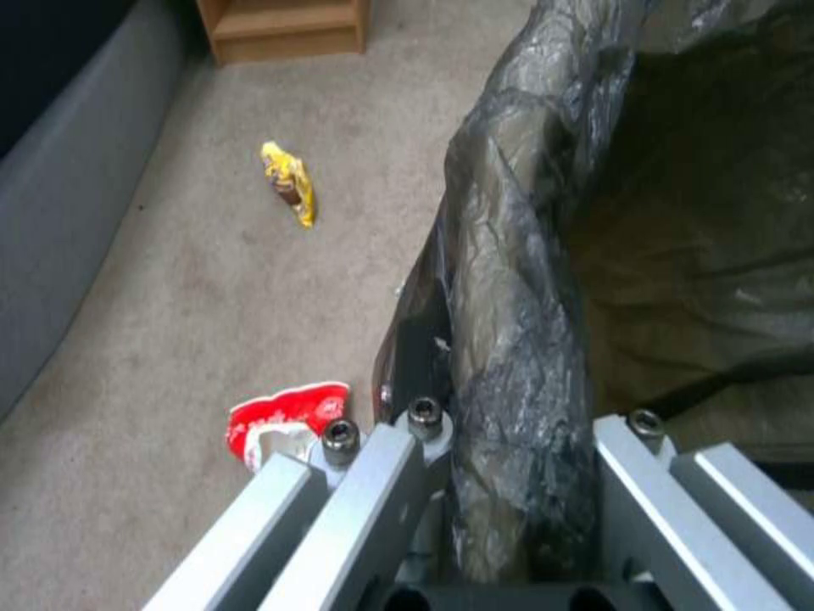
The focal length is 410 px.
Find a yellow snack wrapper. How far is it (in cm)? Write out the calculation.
Pixel: (287, 175)
Edge pixels: (277, 192), (305, 172)
Span in the image = √((305 − 277)² + (192 − 172)²) = 34 px
Actual span ≈ 6.4 cm
Distance from the camera = focal length × actual span ÷ span in the image = 410 × 6.4 ÷ 34 = 77.2 cm
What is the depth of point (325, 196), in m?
0.82
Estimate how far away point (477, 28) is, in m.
1.11
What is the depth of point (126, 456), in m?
0.58
